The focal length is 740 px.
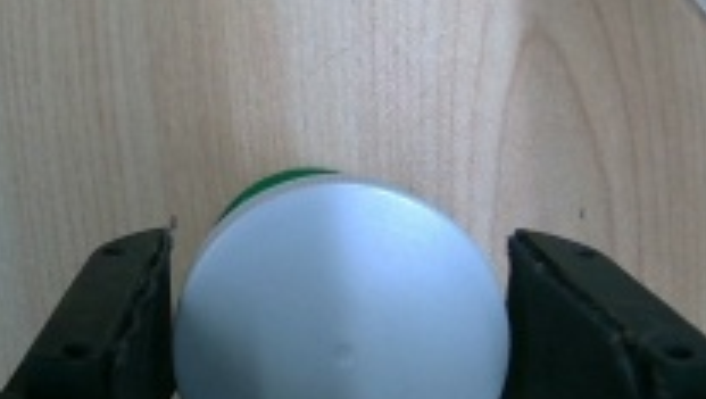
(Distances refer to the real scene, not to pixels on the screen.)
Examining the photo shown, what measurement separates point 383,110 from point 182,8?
0.134 ft

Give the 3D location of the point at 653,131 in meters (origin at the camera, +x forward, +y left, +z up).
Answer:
(0.145, -0.055, 0.012)

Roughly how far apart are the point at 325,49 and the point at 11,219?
0.07 m

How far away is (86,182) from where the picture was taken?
132 millimetres

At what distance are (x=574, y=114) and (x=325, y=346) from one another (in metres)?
0.08

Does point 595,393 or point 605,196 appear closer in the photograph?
point 595,393

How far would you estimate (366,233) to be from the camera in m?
0.08

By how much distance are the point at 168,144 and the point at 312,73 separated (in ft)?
0.10

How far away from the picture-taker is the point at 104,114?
0.432 feet

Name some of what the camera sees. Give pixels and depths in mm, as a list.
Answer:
- round silver-topped container (339, 342): 85 mm

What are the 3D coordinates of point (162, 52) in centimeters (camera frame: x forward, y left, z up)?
(13.2, 3.5, 2.6)

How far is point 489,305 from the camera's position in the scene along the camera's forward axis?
88 millimetres

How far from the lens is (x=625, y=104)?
14.4 cm

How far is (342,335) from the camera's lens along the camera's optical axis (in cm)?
8.5

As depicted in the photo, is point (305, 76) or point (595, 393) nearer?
point (595, 393)

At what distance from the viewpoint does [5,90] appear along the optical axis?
12.9 cm

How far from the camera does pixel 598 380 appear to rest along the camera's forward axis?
3.03 inches

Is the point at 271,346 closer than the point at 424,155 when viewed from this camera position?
Yes
